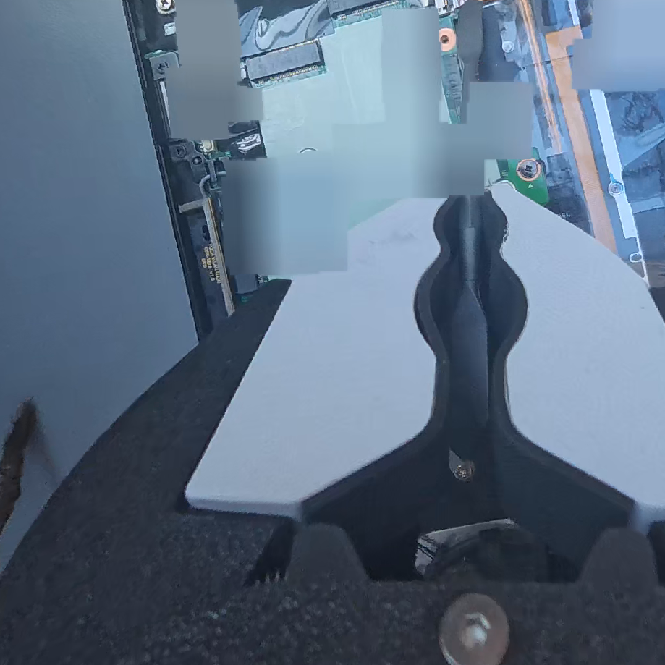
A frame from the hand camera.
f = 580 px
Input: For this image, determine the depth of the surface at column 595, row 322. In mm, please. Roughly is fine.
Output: 82 millimetres, roughly.
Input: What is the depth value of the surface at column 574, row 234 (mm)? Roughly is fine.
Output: 98 millimetres.
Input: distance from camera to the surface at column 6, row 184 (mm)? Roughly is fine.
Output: It's 220 millimetres away.
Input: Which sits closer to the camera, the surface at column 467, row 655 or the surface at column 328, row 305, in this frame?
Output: The surface at column 467, row 655.
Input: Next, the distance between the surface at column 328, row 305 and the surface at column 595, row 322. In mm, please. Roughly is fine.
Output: That's roughly 41 millimetres.
